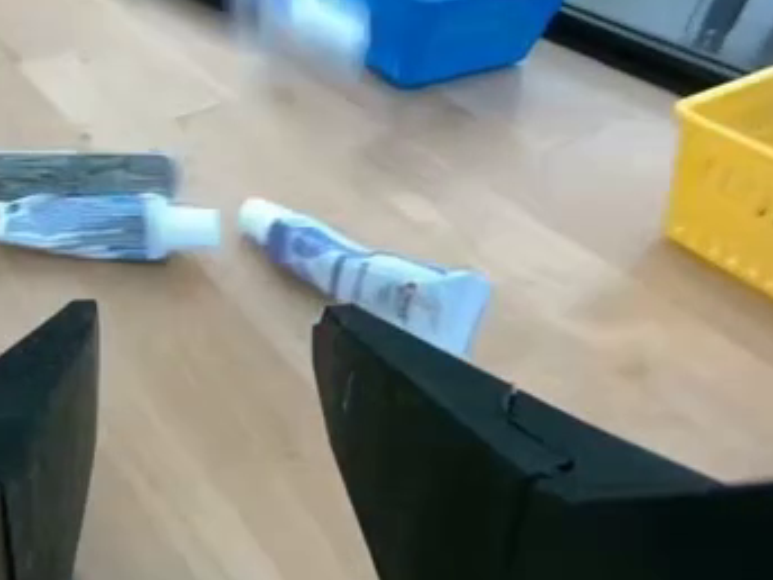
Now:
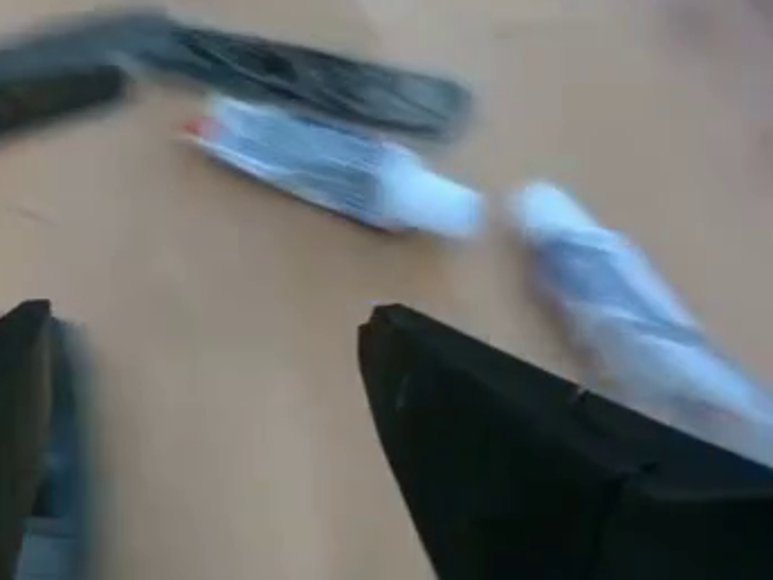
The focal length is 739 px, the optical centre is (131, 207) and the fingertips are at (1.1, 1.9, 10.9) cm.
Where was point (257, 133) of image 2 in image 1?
[33, 214]
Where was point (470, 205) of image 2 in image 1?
[213, 219]
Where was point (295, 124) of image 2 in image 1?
[62, 200]
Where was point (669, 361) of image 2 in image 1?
[378, 265]
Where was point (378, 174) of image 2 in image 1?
[143, 216]
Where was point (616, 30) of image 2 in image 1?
[249, 107]
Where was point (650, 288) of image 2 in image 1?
[342, 239]
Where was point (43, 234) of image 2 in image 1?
out of view
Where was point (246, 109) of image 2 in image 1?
[14, 202]
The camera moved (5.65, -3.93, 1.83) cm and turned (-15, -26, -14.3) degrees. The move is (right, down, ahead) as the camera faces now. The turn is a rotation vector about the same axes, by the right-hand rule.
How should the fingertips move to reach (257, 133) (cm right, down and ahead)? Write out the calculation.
In image 1: (33, 214)
Lens distortion: small
With the camera's turn undone = (33, 214) rotated by (15, 26, 14.3) degrees = (406, 29)
Parallax in x = 406 - 257 = 149 px
Pixels from centre = 406 - 131 = 275 px
Depth = (focal length * move right - pixels from centre * move ahead) / parallax = (739 * 5.65 - 275 * 1.83) / 149 = (4175.35 - 503.25) / 149 = 3672.1 / 149 = 24.6 cm
Right of the camera = (x - centre x) * depth / focal length = (257 - 131) * 24.6 / 739 = 4.2 cm
Down from the camera = (y - centre y) * depth / focal length = (133 - 207) * 24.6 / 739 = -2.5 cm
From the fingertips = (right, down, depth) - fingertips = (4.2, -2.5, 24.6) - (1.1, 1.9, 10.9) = (3.1, -4.4, 13.7) cm
Would the fingertips close on that exact spot? no
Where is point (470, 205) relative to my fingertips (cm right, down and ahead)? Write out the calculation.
In image 1: (213, 219)
Lens distortion: small
With the camera's turn undone = (213, 219) rotated by (15, 26, 14.3) degrees = (626, 78)
Parallax in x = 626 - 470 = 156 px
Pixels from centre = 626 - 131 = 495 px
Depth = (focal length * move right - pixels from centre * move ahead) / parallax = (739 * 5.65 - 495 * 1.83) / 156 = (4175.35 - 905.85) / 156 = 3269.5 / 156 = 21.0 cm
Right of the camera = (x - centre x) * depth / focal length = (470 - 131) * 21.0 / 739 = 9.6 cm
Down from the camera = (y - centre y) * depth / focal length = (205 - 207) * 21.0 / 739 = -0.1 cm
From the fingertips = (right, down, depth) - fingertips = (9.6, -0.1, 21.0) - (1.1, 1.9, 10.9) = (8.5, -2.0, 10.1) cm
Would the fingertips close on that exact spot? no
